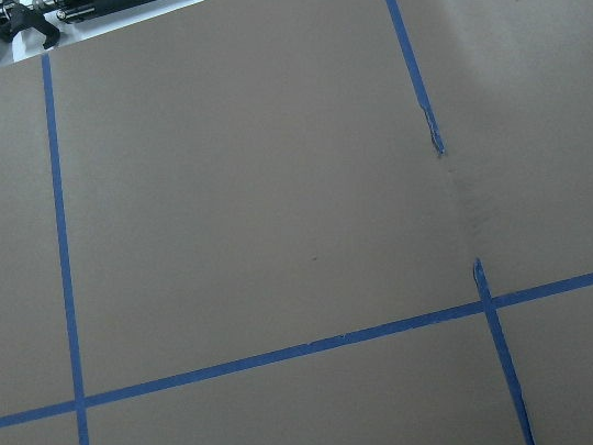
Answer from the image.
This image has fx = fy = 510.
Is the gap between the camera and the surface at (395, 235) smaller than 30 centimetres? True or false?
false
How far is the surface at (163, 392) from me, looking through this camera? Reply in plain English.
Looks like 49.7 centimetres.
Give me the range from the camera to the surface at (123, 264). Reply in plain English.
That's 53.4 centimetres.
